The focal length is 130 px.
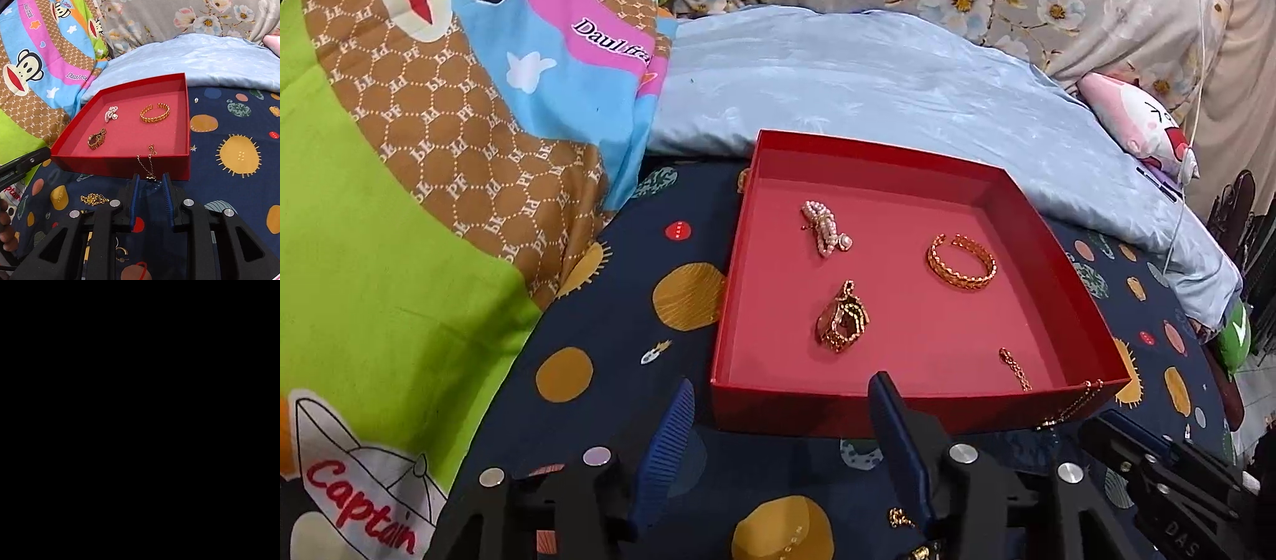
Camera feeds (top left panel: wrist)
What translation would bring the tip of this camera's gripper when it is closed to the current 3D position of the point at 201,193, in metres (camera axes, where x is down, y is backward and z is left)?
(0.018, -0.002, -0.057)

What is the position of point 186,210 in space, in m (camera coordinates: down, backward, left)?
(0.042, -0.068, -0.027)

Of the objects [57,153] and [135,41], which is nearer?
[57,153]

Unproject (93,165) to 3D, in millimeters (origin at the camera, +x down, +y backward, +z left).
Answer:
(34, -173, 65)

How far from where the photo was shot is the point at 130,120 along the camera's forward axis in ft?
0.908

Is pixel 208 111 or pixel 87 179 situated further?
pixel 208 111

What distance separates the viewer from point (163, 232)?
0.114 m

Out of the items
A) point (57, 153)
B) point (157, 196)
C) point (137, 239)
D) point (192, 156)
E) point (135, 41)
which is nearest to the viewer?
point (137, 239)

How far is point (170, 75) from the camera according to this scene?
286mm

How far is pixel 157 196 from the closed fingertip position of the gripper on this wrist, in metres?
0.032

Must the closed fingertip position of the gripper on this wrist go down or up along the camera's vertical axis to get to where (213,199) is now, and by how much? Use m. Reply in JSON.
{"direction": "down", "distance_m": 0.024}

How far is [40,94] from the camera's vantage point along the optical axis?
1.250ft

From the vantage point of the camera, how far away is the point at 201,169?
0.149m

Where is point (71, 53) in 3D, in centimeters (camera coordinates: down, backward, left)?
(-45.2, -52.6, 36.6)

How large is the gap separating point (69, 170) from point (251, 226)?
0.927ft

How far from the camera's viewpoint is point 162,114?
0.241 m

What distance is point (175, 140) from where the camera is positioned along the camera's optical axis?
0.199 m

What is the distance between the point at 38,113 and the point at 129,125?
1.103 feet

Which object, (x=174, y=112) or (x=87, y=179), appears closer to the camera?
(x=87, y=179)

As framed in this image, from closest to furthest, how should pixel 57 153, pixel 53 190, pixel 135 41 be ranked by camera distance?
1. pixel 53 190
2. pixel 57 153
3. pixel 135 41

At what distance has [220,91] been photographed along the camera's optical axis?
25.7cm

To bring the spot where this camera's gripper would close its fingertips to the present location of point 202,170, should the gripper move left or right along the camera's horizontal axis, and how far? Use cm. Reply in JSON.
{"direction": "right", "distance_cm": 6.5}

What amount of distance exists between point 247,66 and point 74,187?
56.7 cm

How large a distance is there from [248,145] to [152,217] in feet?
0.533

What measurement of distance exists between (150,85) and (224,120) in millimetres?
200

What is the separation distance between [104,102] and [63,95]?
0.627ft

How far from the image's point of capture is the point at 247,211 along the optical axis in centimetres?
9.2
